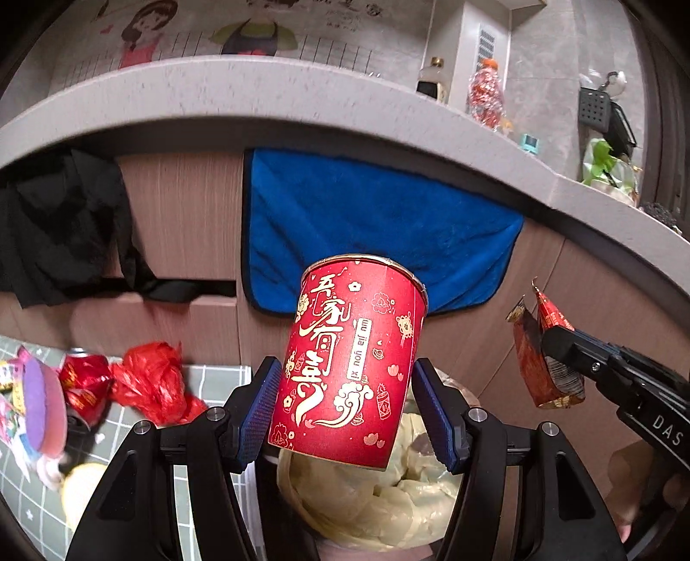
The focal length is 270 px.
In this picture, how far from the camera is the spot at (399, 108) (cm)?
18.5
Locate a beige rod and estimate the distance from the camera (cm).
no beige rod in this image
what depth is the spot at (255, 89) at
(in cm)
15.0
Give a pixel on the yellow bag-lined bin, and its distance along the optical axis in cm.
(388, 509), 17.5 cm
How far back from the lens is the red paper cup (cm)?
9.1
